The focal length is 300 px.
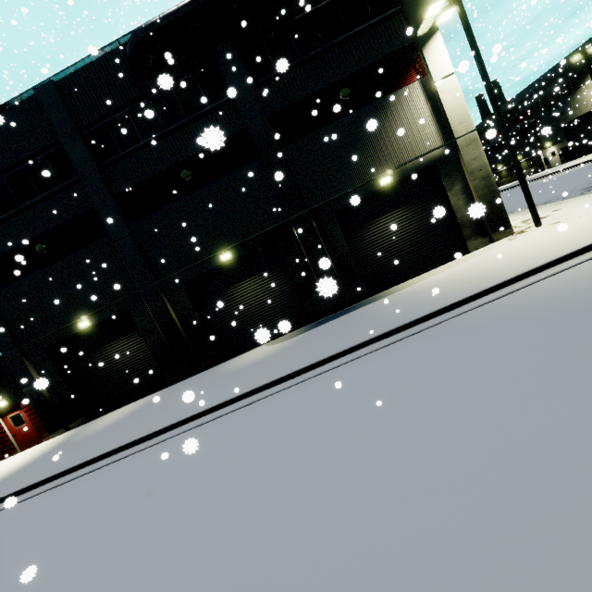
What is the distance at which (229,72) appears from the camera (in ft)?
42.2

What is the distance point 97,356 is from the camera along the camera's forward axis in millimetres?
15367

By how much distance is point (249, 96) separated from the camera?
13.0 m

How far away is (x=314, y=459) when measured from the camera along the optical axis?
203 inches

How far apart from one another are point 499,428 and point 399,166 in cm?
1192

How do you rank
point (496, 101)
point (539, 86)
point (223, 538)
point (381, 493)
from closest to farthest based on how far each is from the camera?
point (381, 493)
point (223, 538)
point (496, 101)
point (539, 86)

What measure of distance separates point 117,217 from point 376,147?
40.5 feet

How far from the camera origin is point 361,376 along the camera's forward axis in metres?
7.38

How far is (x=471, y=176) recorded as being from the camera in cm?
1309

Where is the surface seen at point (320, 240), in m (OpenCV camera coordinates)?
(1.13, -2.54, 13.68)

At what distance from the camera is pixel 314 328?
12.9 meters

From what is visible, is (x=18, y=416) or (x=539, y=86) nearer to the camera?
(x=18, y=416)

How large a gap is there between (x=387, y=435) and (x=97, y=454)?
31.8ft

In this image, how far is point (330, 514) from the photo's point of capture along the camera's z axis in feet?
12.9

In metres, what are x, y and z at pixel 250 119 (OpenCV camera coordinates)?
(-2.03, -7.80, 13.10)

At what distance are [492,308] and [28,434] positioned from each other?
875 inches

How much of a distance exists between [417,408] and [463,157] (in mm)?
12367

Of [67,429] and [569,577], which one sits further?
[67,429]

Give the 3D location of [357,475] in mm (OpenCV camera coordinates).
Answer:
(909, 2659, 4375)

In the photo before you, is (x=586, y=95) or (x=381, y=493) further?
(x=586, y=95)

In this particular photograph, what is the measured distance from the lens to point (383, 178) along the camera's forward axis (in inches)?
522

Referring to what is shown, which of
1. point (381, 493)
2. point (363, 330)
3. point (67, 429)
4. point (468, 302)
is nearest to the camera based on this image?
point (381, 493)

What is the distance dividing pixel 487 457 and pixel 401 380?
261 cm
